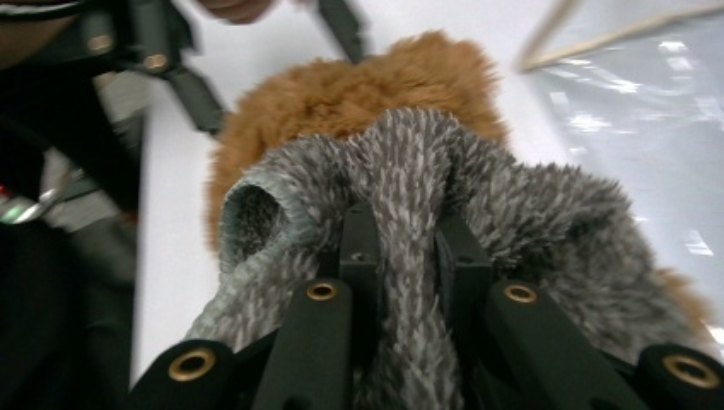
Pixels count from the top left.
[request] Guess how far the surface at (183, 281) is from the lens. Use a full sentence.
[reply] The camera sees the surface at (183, 281) at a depth of 24.1 cm.
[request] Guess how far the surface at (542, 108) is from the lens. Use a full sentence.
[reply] The camera sees the surface at (542, 108) at a depth of 25.4 cm.
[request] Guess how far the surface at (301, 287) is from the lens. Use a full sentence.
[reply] The camera sees the surface at (301, 287) at a depth of 7.1 cm.
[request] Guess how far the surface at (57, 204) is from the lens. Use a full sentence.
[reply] The camera sees the surface at (57, 204) at a depth of 128.1 cm.
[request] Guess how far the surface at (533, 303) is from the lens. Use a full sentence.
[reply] The camera sees the surface at (533, 303) at a depth of 6.5 cm.
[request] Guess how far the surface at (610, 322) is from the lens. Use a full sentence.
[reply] The camera sees the surface at (610, 322) at a depth of 8.5 cm.
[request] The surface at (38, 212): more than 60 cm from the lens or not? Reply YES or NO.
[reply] YES
